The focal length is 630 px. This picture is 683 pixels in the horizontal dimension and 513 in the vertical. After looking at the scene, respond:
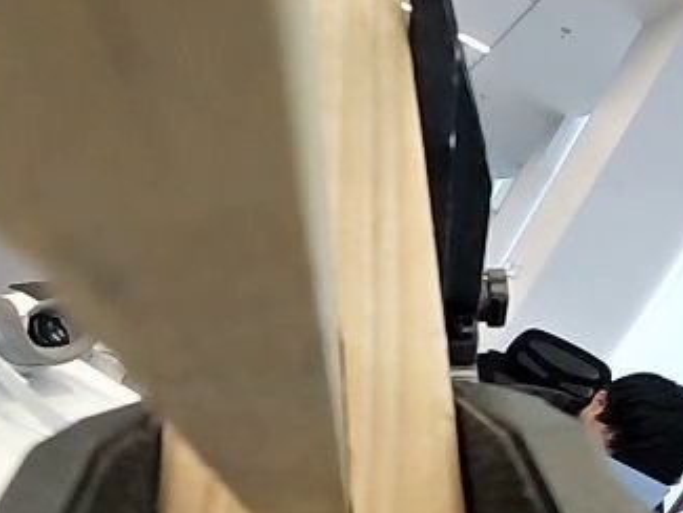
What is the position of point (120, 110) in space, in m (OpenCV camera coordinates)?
(-0.012, -0.008, 0.037)

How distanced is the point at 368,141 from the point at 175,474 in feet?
0.23

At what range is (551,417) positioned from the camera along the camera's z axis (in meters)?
0.08

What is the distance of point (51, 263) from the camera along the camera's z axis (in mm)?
42

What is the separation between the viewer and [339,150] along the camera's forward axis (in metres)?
0.12

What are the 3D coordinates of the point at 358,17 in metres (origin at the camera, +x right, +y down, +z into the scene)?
(0.003, -0.049, 0.148)

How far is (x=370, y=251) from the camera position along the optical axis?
10.8 cm

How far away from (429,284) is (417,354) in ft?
0.04

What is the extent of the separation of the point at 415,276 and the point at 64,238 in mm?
71

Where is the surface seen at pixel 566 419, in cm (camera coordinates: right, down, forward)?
(2.7, 2.0, 7.7)

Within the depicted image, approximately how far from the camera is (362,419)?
8.8cm

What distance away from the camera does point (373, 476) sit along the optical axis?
8.3cm

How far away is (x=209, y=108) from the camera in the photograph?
38 mm

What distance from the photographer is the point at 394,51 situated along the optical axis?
0.466ft

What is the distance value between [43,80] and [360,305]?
7.0 cm

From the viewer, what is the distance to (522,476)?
0.07 metres
